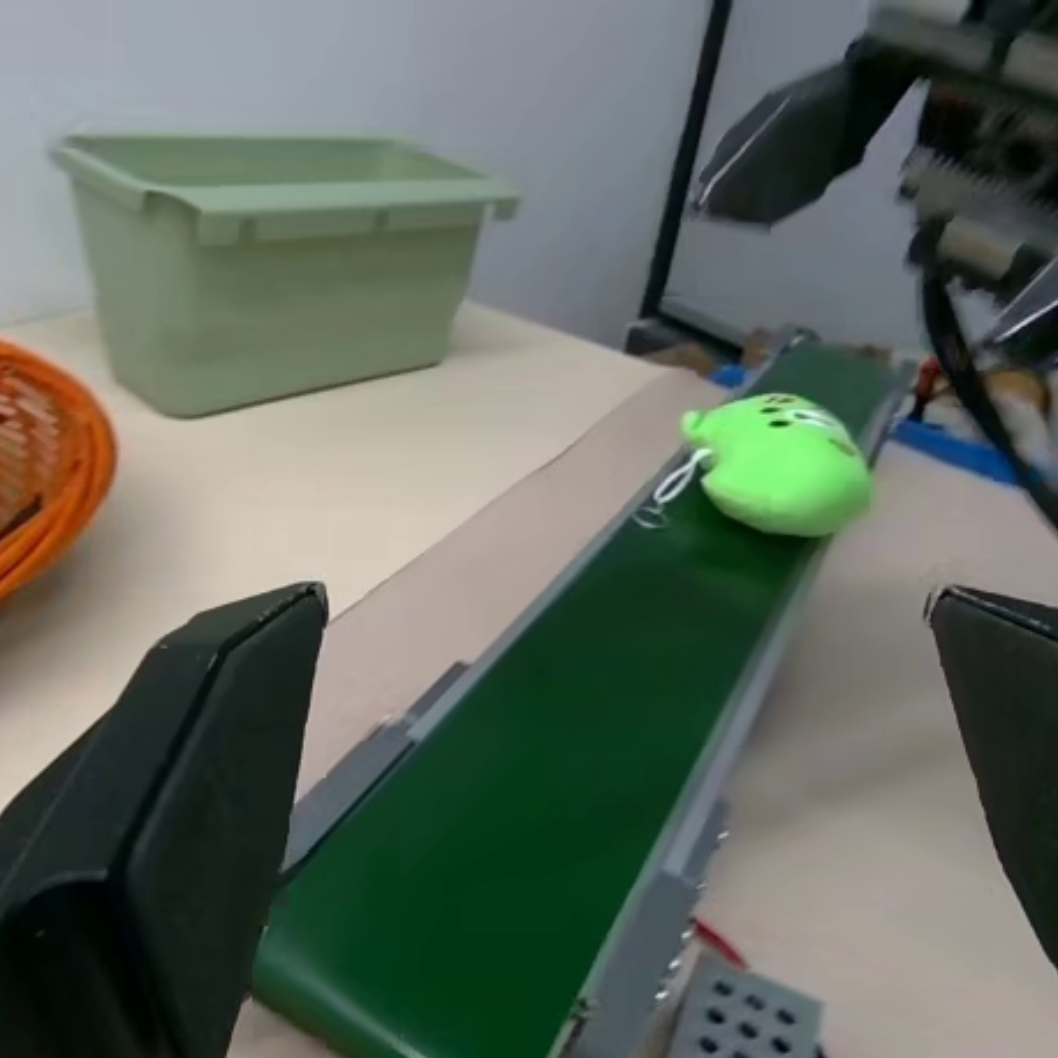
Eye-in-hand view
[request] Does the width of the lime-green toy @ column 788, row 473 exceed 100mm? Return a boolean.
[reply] false
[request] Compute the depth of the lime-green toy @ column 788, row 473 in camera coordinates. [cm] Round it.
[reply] I'd say 39cm.
